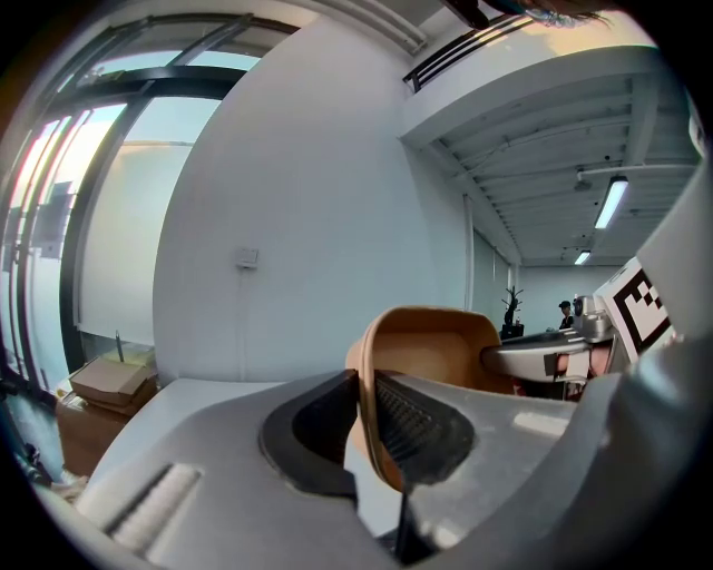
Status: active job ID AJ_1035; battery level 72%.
What distance separates pixel [343, 364] from the camera, in millimeters? Number only.
811
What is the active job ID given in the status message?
AJ_1035
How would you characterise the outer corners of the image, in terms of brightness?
Dark, nearly black
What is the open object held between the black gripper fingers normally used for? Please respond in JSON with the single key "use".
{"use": "holding or storing items"}
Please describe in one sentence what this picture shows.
A fisheye view shows a gripper with black fingers holding an open brown container above a white surface in a white-walled room, with tall windows on the left and a second device on the right.
